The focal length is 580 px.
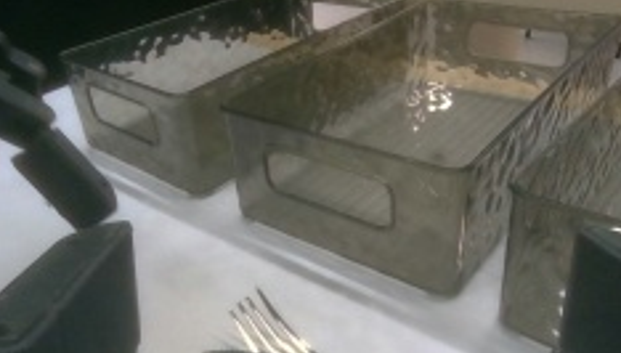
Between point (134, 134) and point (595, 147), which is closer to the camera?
point (595, 147)

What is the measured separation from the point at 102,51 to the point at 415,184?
31.2 cm

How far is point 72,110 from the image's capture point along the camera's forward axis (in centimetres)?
54.6

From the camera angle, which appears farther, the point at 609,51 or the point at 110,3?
the point at 110,3

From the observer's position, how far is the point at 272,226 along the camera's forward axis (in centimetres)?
35.4

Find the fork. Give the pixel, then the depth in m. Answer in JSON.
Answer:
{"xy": [277, 330], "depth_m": 0.281}

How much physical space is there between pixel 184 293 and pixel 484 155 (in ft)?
0.561

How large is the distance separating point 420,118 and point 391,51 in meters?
0.058

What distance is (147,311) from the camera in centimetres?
30.0

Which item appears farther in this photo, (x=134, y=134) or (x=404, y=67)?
(x=404, y=67)

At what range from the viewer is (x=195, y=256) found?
33.8 cm

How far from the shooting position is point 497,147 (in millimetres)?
272

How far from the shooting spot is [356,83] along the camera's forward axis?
443mm

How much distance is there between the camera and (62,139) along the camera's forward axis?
0.744ft

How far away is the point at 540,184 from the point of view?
258 millimetres

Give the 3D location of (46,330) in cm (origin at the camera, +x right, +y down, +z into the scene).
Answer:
(-3.1, 1.8, 6.6)

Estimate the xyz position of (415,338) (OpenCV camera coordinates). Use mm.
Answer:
(50, 77, 270)
